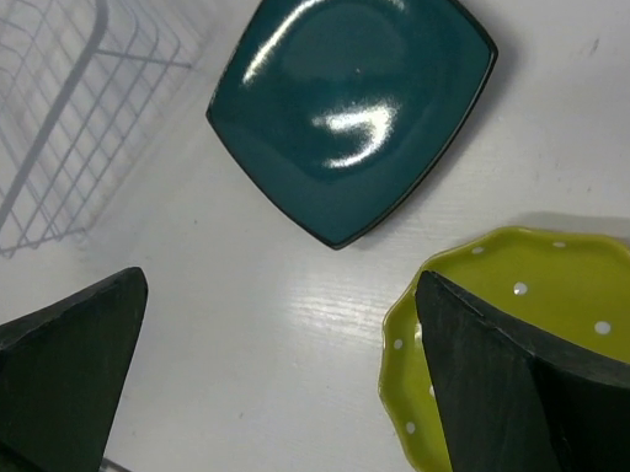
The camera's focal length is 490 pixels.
How far does the rack seen at (16, 75) lie from the point of view of this shot, in meters?
Answer:
Approx. 0.577 m
depth of the teal plate seen at (354, 87)
Give it in meters.
Answer:
Approx. 0.332 m
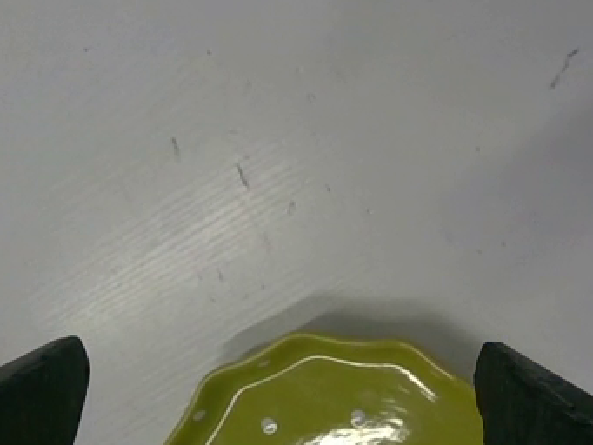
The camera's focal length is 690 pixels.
How far does pixel (63, 362) lie from the point of view of this shot, in meters?
Answer:
Approx. 0.137 m
depth of pixel (336, 73)
Give it in meters.
Answer:
Approx. 0.316 m
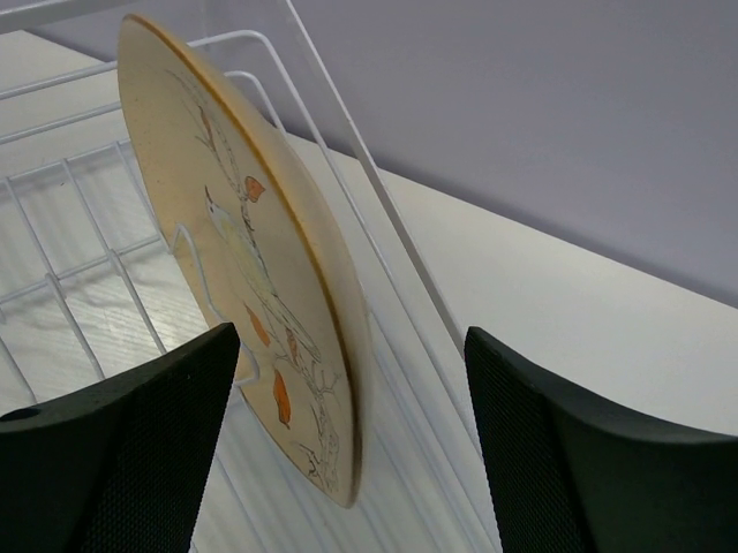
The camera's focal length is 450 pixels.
How far does the dish rack seen at (69, 207) lie from the point of view of this shot, in meters?
Answer:
Approx. 0.270 m
depth of pixel (733, 348)
Give it in meters.
Answer:
Approx. 0.397 m
